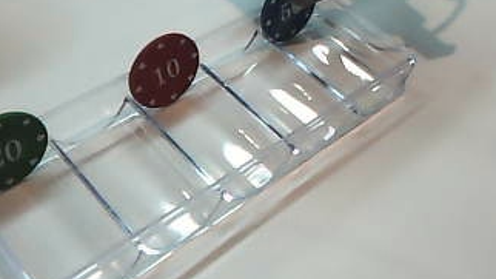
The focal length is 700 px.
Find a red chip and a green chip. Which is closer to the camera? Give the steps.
Red chip: at (165, 68), depth ≈ 31.6 cm
Green chip: at (3, 147), depth ≈ 27.4 cm
Compare the depths: 27.4 < 31.6
Closer: green chip
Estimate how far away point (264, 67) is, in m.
0.360
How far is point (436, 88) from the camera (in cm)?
36.5
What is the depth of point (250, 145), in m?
0.321
